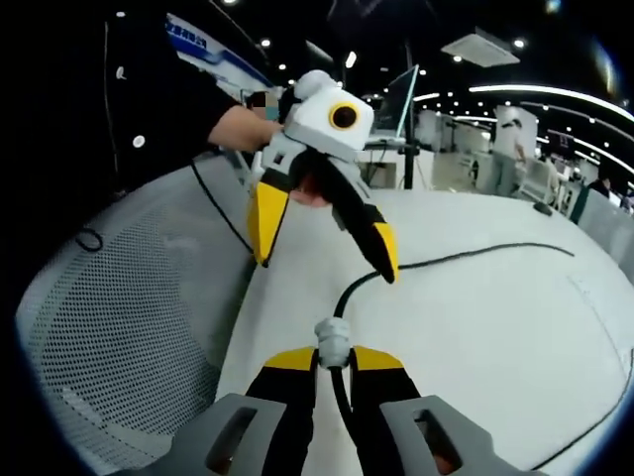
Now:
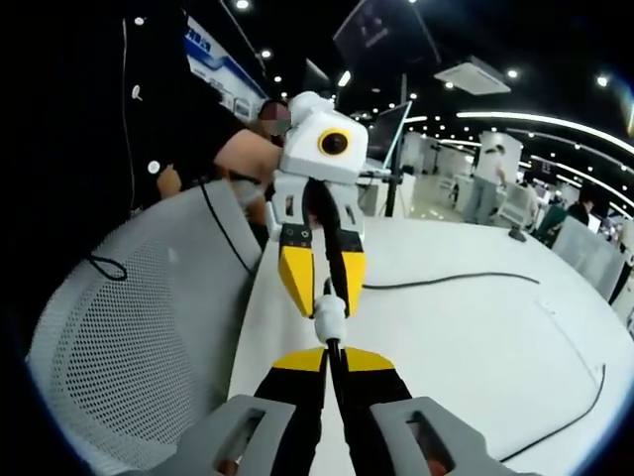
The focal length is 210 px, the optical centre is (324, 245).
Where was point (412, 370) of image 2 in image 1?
[444, 361]
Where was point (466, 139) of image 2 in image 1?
[481, 115]
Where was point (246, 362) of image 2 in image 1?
[244, 354]
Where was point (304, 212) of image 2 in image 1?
moved
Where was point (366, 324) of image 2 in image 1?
[388, 306]
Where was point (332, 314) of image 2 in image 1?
moved
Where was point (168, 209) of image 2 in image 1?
[157, 189]
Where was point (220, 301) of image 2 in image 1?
[219, 286]
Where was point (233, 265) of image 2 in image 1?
[234, 247]
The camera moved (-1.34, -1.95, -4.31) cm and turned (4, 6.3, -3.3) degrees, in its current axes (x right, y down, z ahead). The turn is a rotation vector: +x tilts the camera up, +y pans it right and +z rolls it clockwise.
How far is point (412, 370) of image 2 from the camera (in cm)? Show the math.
Match in image 1: (444, 361)
Lens distortion: too large to triangulate
Depth ~ 19.7 cm
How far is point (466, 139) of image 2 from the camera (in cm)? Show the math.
Match in image 1: (481, 115)
Lens distortion: too large to triangulate
Depth ~ 393.0 cm
